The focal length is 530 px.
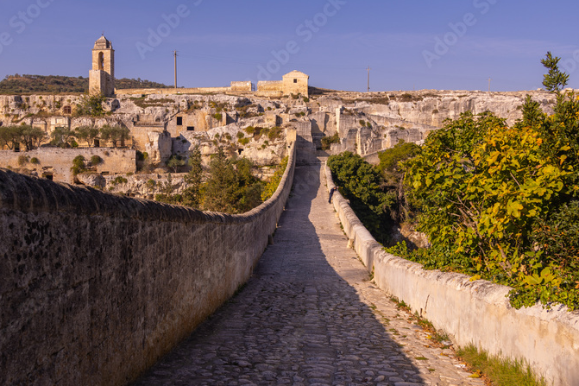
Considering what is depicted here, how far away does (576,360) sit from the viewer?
129 inches

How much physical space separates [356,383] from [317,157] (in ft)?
138

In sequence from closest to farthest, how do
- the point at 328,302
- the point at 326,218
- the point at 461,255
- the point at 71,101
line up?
the point at 461,255, the point at 328,302, the point at 326,218, the point at 71,101

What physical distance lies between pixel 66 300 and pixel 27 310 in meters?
0.39

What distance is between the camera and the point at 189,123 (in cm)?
6390

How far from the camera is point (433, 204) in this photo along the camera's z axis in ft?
21.5

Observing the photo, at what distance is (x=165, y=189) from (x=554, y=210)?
38.7 m

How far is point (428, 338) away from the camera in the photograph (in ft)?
20.4

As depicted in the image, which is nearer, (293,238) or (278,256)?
(278,256)

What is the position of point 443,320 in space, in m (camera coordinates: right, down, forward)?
(1.71, 1.43, 6.19)

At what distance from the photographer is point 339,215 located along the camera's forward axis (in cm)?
2146

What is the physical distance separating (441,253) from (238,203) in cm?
2411

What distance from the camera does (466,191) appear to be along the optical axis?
5726 millimetres

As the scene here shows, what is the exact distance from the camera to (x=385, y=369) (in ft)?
16.6

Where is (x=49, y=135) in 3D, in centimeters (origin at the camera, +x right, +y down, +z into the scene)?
(-2751, -664, 5817)

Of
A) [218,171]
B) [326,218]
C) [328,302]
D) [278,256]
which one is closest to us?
[328,302]

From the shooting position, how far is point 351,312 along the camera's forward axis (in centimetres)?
776

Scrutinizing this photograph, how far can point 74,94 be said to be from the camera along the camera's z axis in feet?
248

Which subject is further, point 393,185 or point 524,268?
point 393,185

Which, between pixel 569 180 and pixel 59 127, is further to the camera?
pixel 59 127

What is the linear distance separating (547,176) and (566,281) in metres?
1.00

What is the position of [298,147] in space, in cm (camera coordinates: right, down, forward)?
(67, -390, 4517)

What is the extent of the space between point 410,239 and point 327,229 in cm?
1434
